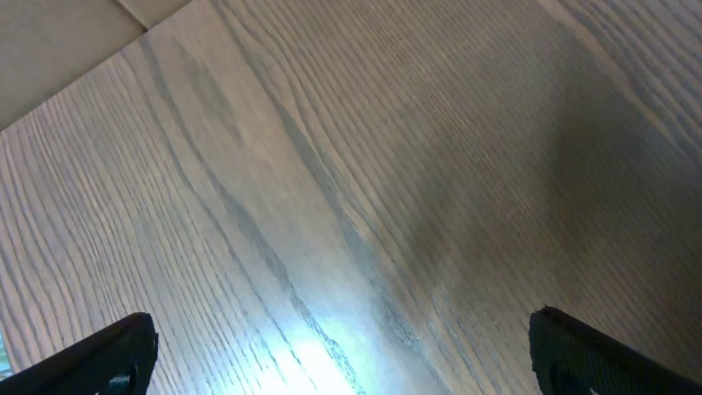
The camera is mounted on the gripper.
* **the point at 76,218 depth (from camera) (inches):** 10.7
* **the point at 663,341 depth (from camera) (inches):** 7.6
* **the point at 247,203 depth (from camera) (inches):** 9.9
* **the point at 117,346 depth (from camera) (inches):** 3.2
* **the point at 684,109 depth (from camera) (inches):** 8.4
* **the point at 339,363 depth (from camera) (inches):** 8.7
